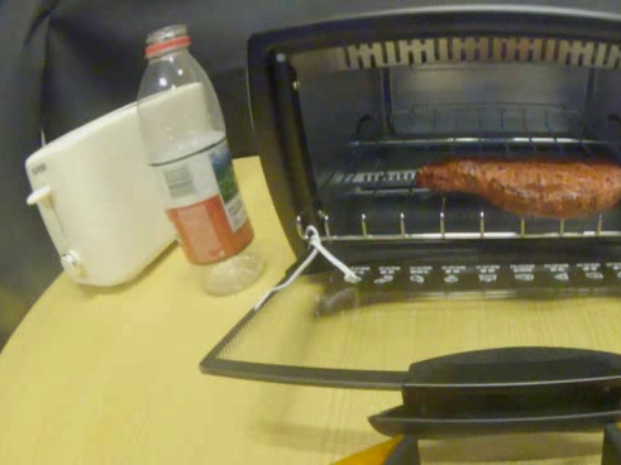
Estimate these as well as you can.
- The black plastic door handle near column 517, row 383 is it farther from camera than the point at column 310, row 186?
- no
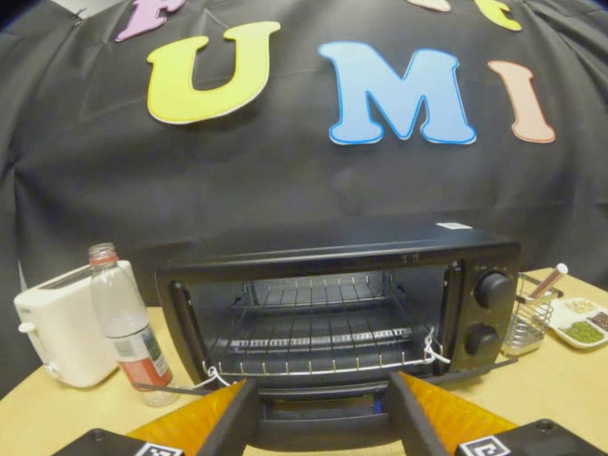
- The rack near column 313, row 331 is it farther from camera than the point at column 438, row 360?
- yes
